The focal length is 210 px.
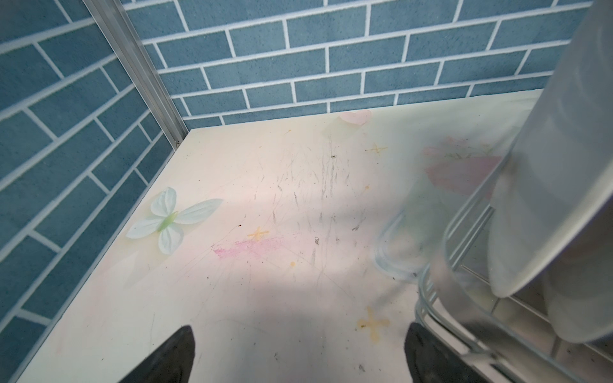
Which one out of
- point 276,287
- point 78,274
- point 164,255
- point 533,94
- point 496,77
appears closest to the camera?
point 276,287

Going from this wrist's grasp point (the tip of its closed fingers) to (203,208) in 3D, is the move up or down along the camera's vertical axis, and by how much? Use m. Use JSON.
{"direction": "up", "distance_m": 0.052}

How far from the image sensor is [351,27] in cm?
32.8

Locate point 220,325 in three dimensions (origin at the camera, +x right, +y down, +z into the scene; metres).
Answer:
(-0.066, 0.092, 0.183)

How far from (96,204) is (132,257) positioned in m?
0.13

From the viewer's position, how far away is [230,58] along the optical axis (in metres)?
0.37

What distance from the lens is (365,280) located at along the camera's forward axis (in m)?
0.19

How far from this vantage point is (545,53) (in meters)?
0.34

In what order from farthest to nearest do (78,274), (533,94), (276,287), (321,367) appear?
(533,94)
(78,274)
(276,287)
(321,367)

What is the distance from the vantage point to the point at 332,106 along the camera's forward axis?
16.29 inches

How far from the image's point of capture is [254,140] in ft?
1.20

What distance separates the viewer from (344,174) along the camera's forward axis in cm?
28.0

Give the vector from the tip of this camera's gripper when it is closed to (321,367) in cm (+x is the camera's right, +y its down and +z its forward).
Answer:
(1.7, 5.4, 5.9)

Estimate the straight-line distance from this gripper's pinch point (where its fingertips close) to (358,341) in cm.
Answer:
9.0

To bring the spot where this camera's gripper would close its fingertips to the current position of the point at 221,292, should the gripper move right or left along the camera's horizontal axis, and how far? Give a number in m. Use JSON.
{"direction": "left", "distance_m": 0.071}

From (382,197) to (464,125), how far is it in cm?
18.4

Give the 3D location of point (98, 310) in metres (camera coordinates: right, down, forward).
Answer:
(-0.197, 0.092, 0.211)

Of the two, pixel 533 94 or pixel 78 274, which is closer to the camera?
pixel 78 274

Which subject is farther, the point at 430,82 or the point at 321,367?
the point at 430,82

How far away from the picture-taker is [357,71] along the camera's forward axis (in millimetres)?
368

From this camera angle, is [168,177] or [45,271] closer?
[45,271]

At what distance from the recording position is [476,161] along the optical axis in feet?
0.86

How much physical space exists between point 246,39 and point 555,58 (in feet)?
1.60

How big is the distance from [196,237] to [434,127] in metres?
0.35

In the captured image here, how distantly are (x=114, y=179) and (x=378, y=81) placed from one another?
0.46 m

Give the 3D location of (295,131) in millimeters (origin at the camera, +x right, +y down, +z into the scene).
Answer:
(-6, -122, 364)

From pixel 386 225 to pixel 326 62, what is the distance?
0.29 meters
